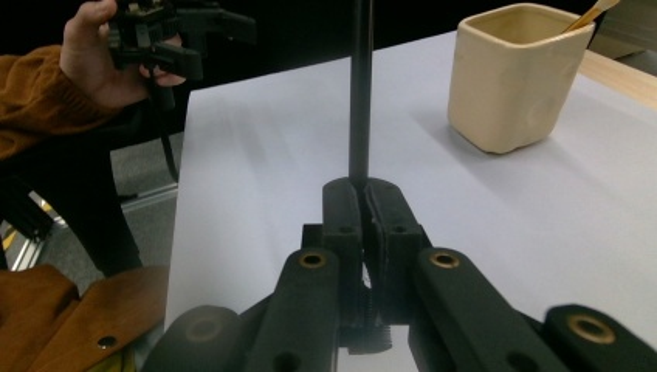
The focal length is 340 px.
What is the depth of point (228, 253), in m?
0.28
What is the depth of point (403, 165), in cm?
33.7
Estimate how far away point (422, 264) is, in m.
0.07
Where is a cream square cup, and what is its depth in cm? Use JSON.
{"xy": [516, 58], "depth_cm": 25.6}
